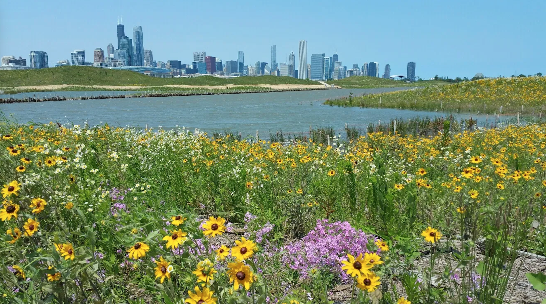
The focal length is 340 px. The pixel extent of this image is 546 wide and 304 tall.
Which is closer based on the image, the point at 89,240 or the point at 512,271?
the point at 89,240

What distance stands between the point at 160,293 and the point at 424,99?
3405cm

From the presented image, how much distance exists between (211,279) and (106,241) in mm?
1531

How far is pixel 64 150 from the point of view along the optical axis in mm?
3650

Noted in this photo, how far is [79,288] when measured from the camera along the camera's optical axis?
2.10 metres

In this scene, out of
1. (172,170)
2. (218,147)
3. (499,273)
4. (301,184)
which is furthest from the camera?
(218,147)

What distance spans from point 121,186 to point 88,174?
0.42 meters

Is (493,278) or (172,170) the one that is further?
(172,170)

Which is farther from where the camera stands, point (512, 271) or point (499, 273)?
point (512, 271)

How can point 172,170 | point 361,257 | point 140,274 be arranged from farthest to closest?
point 172,170 > point 140,274 > point 361,257

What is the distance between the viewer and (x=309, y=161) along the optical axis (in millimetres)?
4793

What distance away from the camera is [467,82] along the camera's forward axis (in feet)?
114

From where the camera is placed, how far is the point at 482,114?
23094 mm

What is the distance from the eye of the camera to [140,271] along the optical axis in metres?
2.86

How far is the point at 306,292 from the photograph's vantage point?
7.99 feet

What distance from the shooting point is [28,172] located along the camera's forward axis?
282 centimetres

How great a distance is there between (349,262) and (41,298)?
6.87ft

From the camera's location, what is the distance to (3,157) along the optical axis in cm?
271

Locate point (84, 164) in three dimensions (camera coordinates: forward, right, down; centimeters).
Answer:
(357, -197, 13)

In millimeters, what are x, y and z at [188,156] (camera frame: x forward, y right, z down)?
(5520, -1360, 76)

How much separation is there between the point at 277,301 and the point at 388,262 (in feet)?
2.53

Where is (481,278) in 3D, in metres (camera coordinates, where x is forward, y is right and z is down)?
(1.89, 1.15, 0.70)

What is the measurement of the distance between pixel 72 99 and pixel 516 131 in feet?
169
